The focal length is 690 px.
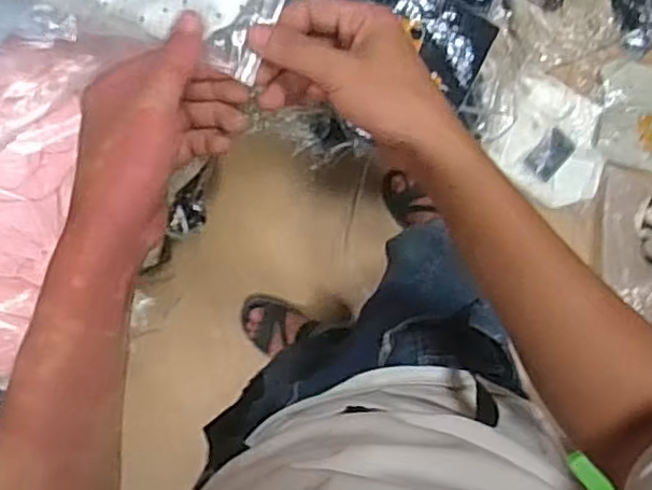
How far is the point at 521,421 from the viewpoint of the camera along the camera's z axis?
48.7 cm

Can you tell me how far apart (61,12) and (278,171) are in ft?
2.931

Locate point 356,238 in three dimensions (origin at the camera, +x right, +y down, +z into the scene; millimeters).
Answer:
(69, -11, 1387)

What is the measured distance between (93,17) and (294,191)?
0.905m

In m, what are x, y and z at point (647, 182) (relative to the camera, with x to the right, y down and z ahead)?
(0.650, -0.125, 1.315)

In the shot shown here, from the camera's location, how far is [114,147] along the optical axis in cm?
39.9

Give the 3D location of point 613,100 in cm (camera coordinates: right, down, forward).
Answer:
(57.1, -28.3, 130.2)

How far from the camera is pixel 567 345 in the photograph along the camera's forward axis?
16.13 inches

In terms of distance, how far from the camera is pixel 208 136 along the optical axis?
18.59 inches

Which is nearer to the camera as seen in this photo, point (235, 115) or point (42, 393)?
point (42, 393)

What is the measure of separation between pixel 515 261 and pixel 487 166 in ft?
0.201

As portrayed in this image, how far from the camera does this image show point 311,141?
117.2cm

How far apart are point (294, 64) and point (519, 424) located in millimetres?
295

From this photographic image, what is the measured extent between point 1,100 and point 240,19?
223mm

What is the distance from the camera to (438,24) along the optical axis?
0.991 metres

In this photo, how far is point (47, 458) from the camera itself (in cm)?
38.4

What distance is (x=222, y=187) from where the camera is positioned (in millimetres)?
1399

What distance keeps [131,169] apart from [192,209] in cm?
90.0

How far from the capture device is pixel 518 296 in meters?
0.420
